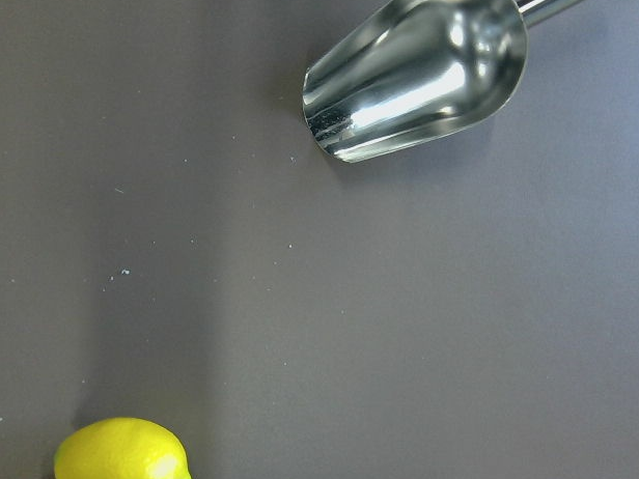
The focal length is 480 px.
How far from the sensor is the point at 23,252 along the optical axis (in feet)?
1.109

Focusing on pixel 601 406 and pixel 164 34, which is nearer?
pixel 164 34

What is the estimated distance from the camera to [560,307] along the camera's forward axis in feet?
1.192

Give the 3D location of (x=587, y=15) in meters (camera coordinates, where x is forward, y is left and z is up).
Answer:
(0.350, -0.195, 0.164)

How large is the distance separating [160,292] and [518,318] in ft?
0.873

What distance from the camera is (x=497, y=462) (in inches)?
14.54

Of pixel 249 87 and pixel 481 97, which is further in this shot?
pixel 249 87

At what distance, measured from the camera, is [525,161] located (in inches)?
13.95

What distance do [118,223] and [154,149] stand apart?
58 millimetres

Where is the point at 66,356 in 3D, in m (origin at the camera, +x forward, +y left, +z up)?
(0.345, 0.183, -0.085)

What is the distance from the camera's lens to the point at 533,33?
34.8cm

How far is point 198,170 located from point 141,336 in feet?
0.418

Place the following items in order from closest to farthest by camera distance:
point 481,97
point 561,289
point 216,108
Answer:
1. point 481,97
2. point 216,108
3. point 561,289

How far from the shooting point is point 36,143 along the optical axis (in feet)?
1.094

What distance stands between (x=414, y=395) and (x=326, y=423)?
0.228 ft

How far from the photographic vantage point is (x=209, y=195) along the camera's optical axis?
343 mm

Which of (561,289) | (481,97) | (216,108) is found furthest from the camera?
(561,289)

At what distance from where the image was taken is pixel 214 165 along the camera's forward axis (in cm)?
34.2

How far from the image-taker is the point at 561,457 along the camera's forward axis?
0.372 m

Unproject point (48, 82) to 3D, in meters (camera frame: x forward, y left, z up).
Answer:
(0.331, 0.188, 0.109)

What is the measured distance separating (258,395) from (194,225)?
0.134 m

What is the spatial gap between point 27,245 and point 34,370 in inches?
3.59

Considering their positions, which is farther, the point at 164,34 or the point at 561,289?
the point at 561,289
